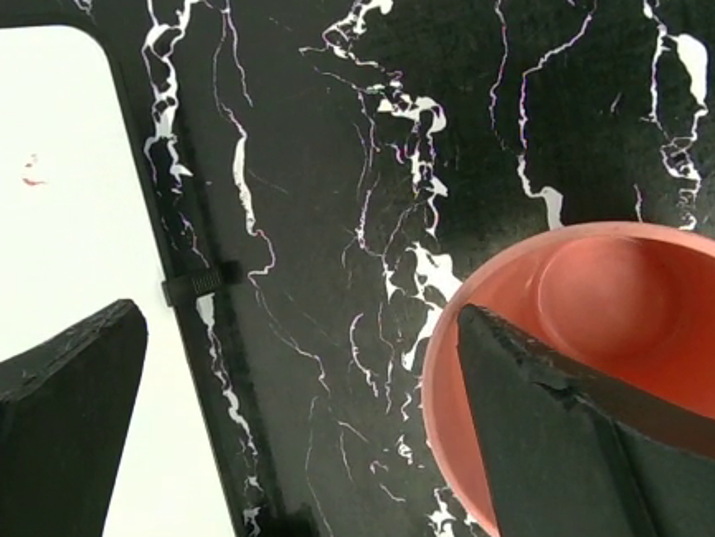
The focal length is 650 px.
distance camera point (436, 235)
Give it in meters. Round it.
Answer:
It's 0.29 meters away.
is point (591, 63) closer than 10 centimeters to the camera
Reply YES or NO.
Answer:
NO
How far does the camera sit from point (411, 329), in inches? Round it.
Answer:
Depth: 12 inches.
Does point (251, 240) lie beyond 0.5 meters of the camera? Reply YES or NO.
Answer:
NO
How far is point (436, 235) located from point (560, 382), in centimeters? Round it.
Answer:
19 centimeters
